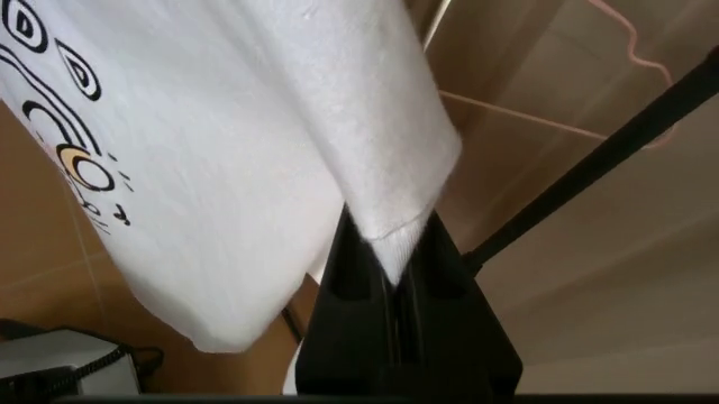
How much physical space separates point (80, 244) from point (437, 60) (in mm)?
1184

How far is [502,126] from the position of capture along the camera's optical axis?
0.680m

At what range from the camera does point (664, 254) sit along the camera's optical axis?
1.750ft

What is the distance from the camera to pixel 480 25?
612 millimetres

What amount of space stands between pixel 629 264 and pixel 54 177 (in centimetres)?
158.5

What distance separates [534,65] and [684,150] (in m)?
0.233

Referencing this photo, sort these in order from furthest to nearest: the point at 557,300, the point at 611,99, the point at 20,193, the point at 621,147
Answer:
1. the point at 20,193
2. the point at 557,300
3. the point at 611,99
4. the point at 621,147

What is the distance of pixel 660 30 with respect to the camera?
0.442 m

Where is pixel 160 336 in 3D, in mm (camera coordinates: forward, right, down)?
(1059, -580, 390)

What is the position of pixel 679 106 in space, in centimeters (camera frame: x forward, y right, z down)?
(24.5, 21.6, -6.5)

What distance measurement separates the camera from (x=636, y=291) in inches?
23.00

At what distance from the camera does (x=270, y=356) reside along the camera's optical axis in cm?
112.4

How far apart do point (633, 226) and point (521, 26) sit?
13.77 inches

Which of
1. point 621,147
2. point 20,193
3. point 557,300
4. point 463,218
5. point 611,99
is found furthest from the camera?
point 20,193

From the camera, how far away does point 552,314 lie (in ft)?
2.479

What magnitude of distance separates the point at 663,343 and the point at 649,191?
26.1 centimetres

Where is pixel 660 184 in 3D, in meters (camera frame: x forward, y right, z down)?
(0.501, 0.415, -0.025)

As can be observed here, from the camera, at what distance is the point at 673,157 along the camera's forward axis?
1.539 feet

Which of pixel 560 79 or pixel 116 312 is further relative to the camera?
pixel 116 312

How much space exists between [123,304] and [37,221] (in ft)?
1.306

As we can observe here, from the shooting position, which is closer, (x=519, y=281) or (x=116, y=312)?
(x=519, y=281)

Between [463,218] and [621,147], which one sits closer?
[621,147]

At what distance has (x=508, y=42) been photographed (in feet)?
1.907
